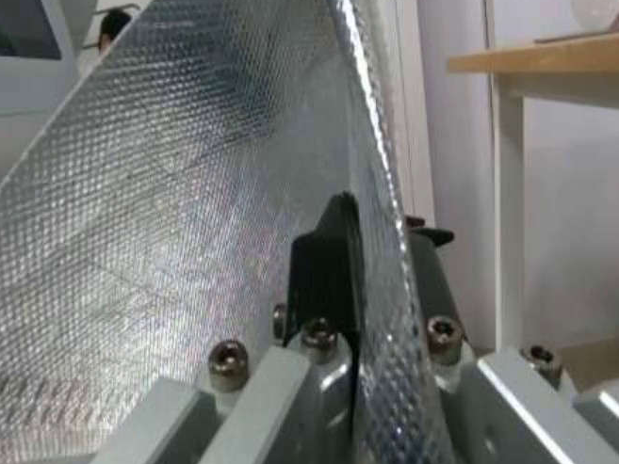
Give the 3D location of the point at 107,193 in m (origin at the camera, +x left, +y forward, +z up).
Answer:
(0.073, 0.165, 0.010)

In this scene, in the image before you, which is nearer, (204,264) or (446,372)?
(446,372)

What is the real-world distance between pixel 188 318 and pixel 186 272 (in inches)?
0.54

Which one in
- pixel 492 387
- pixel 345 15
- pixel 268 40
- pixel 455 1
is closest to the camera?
pixel 492 387

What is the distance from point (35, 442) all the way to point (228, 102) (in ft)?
0.372

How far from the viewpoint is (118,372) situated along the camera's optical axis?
0.570 ft

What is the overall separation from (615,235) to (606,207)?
74mm

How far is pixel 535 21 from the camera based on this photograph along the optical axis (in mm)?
1185

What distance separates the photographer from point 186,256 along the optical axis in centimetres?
18.0

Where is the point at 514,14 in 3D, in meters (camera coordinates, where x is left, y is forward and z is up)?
(-0.546, 1.181, 0.433)

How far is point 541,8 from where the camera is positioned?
3.865 ft

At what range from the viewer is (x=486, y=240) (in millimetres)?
1394

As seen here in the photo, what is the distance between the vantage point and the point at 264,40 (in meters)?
0.163

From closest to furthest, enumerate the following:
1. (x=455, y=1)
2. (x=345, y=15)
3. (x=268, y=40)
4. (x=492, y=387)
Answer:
(x=492, y=387) < (x=345, y=15) < (x=268, y=40) < (x=455, y=1)

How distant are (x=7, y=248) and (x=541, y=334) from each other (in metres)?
1.498

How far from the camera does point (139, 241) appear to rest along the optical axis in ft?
0.567

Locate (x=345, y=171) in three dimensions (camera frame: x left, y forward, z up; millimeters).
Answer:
(-13, 164, 16)

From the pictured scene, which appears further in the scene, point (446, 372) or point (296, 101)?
point (296, 101)

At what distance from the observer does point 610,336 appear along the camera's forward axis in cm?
138.2

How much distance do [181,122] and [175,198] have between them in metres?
0.022

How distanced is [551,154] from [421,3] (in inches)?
19.51

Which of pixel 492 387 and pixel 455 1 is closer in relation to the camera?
pixel 492 387

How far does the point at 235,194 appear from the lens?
181 mm
